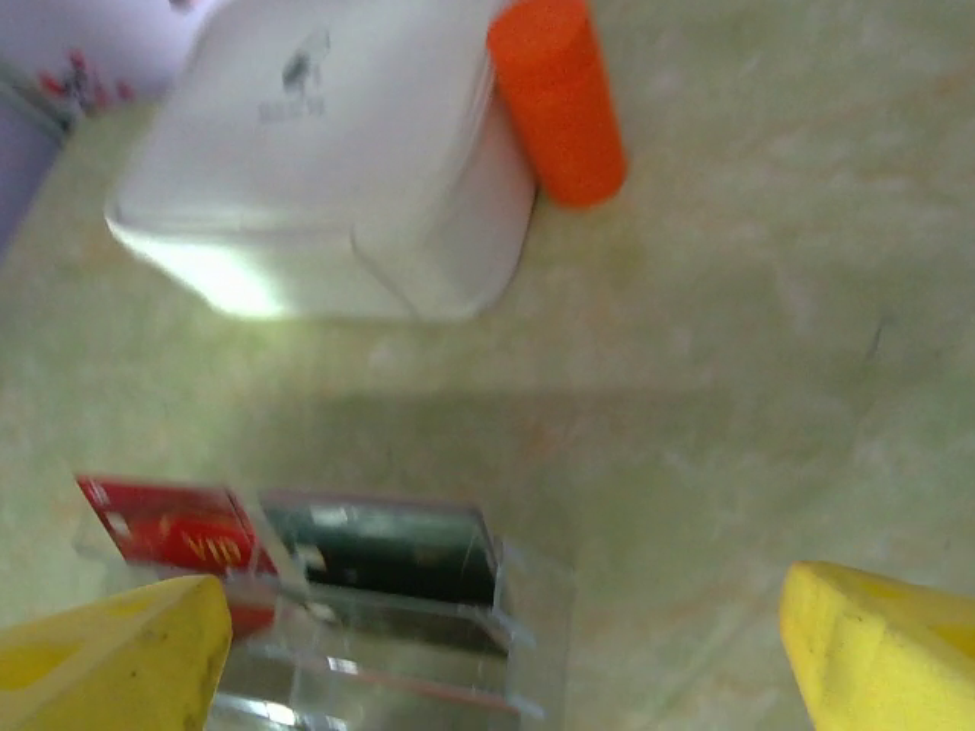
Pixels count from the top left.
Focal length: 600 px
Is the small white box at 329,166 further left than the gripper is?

Yes

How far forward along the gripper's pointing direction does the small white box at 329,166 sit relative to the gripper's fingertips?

That'd be 26.1 cm.

